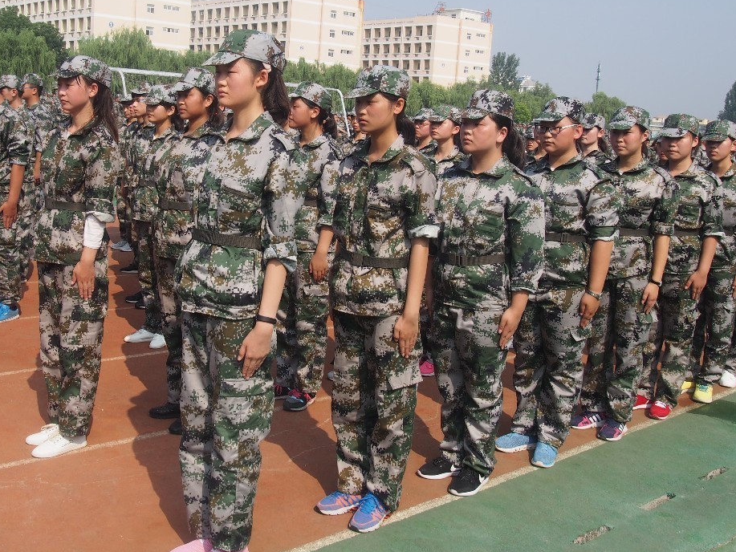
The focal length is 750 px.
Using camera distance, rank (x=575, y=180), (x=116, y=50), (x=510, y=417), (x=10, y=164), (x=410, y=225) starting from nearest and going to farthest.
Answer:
(x=410, y=225) < (x=575, y=180) < (x=510, y=417) < (x=10, y=164) < (x=116, y=50)

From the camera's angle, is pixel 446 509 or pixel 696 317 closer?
pixel 446 509

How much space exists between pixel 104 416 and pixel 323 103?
109 inches

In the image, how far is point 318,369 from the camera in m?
5.42

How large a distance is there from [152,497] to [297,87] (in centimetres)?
335

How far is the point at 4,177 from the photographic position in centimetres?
692

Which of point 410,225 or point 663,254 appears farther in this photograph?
point 663,254

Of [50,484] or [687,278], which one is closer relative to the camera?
[50,484]

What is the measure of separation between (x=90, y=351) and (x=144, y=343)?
2.45 metres

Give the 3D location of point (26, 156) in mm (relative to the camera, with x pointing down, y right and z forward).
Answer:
(-1042, -2968, 6332)

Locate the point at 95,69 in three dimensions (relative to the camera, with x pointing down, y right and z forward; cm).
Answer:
(-116, -152, 407)

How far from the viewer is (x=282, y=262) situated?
2987 millimetres

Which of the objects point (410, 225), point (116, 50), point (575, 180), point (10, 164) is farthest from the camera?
point (116, 50)

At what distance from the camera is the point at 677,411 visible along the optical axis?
5.98 metres

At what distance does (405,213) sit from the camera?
3.60 meters

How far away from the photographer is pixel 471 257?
13.3 feet

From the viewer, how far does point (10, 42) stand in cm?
4678

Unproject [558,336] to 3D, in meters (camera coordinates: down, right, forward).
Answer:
(0.36, 1.15, 4.71)

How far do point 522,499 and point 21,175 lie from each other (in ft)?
15.2

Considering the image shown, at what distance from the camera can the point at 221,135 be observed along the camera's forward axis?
10.3ft

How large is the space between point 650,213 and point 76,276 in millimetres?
3758

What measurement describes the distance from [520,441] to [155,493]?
7.62 feet

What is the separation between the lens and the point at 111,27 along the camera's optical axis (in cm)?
7491
